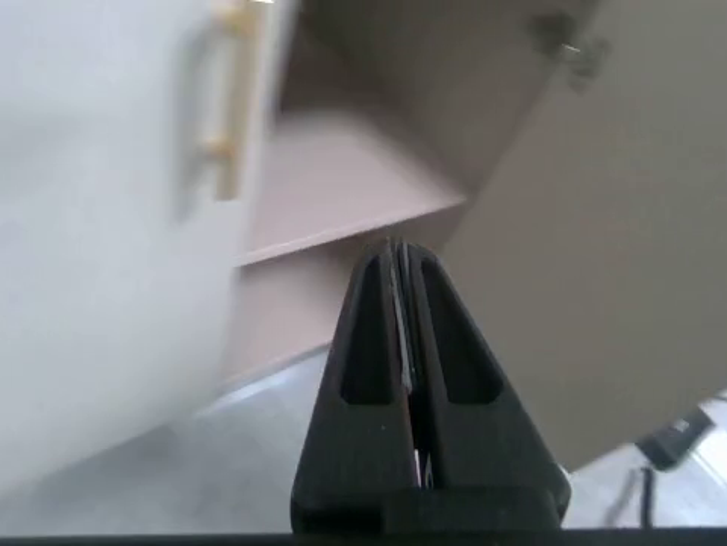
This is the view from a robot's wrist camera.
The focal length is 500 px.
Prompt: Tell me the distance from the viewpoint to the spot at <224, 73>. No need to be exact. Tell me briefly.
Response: The z-distance from the camera to the spot at <224, 73> is 0.28 meters.

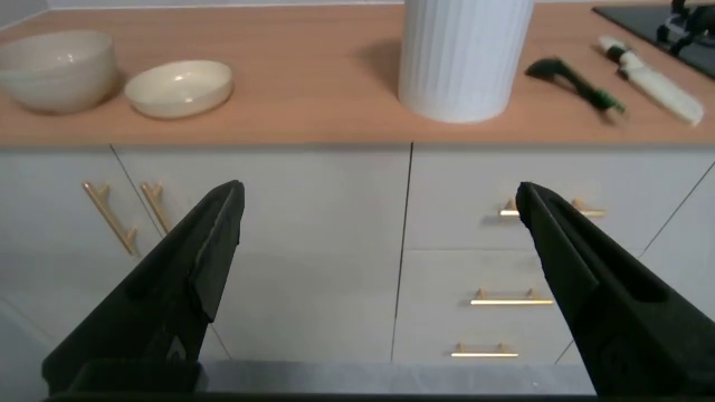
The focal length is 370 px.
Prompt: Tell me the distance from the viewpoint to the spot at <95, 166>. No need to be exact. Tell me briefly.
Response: The z-distance from the camera to the spot at <95, 166> is 0.47 meters.

